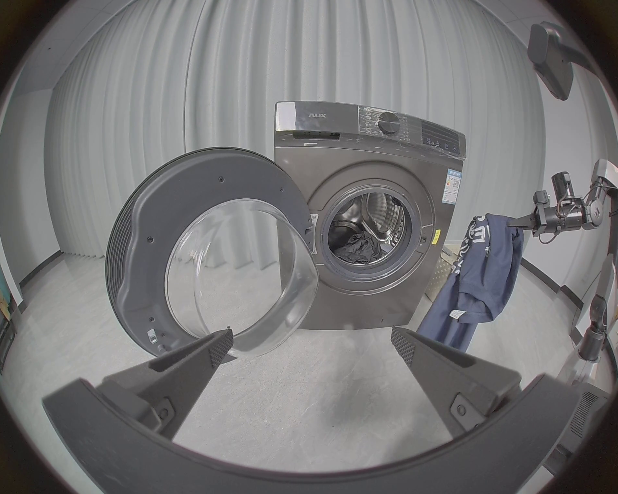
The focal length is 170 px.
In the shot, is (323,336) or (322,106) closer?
(322,106)

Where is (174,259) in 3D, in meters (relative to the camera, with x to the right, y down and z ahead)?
(-0.184, 0.017, 0.192)

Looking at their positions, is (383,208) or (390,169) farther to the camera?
(383,208)

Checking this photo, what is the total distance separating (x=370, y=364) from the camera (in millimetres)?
557

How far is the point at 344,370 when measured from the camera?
1.780ft

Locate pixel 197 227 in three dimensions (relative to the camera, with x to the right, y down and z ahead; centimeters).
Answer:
(-15.6, -2.7, 20.9)

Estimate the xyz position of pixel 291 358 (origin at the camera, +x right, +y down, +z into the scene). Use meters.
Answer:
(-0.070, 0.439, 0.587)

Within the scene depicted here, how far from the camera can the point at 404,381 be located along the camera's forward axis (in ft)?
1.559

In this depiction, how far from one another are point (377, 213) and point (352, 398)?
783 millimetres

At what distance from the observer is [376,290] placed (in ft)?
1.963

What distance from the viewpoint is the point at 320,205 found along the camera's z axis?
471 millimetres

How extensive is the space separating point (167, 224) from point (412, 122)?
0.587m

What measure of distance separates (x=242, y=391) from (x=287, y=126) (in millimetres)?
824

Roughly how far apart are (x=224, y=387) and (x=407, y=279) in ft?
2.550

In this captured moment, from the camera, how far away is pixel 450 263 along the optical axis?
71.1 centimetres

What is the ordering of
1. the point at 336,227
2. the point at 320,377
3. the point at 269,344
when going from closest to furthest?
the point at 269,344
the point at 320,377
the point at 336,227

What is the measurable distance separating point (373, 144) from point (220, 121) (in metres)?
0.861

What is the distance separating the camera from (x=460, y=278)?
0.322 metres

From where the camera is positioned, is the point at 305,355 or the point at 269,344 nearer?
the point at 269,344

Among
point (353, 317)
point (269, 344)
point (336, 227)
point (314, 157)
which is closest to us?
point (269, 344)

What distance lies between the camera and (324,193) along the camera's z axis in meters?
0.456

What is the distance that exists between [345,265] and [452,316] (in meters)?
0.380

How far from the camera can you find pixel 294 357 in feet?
1.947
